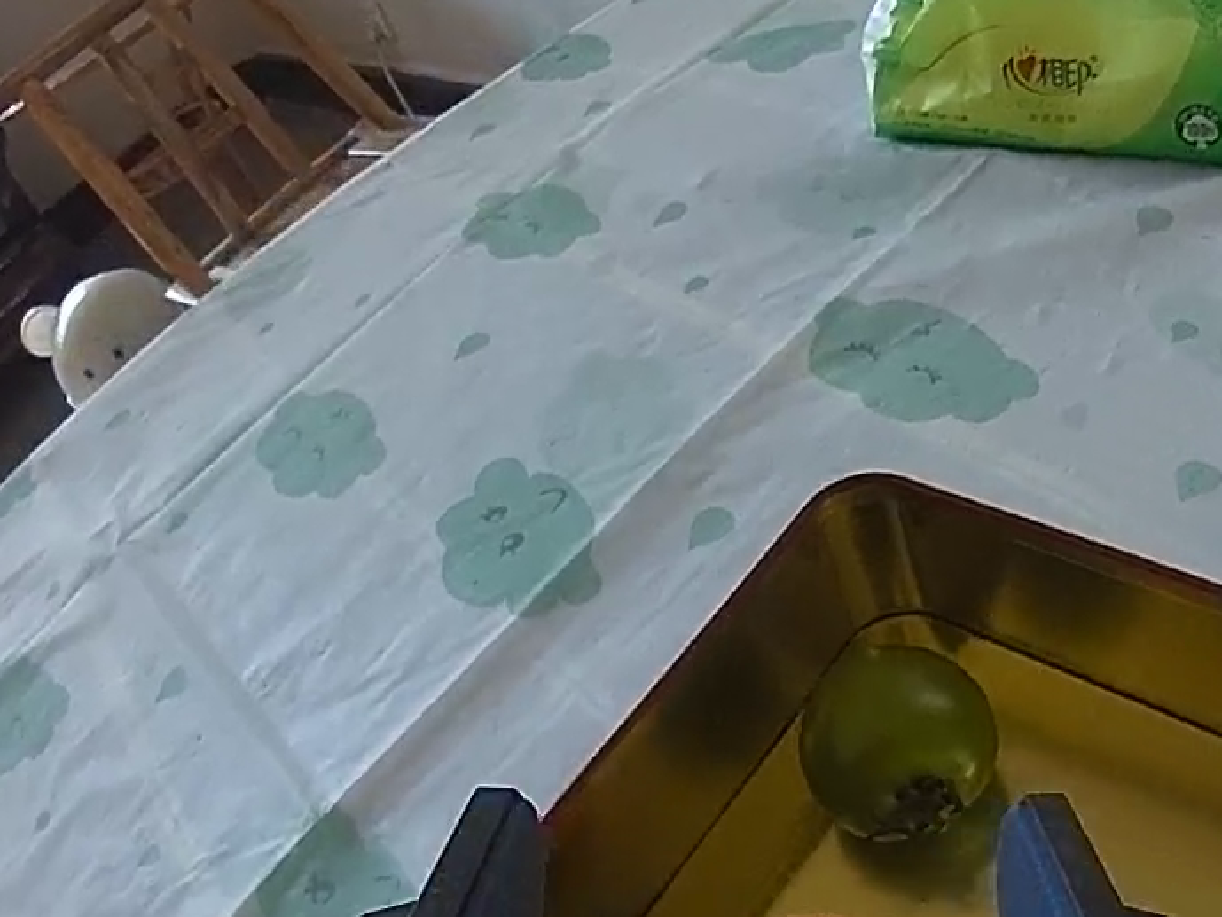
Input: How wide is the green tomato @ column 901, row 726 where the fingers would close on it?
Output: Looks like 3.6 cm.
Input: How far away from the viewer does the green tomato @ column 901, row 726 sit?
Output: Its depth is about 19.1 cm.
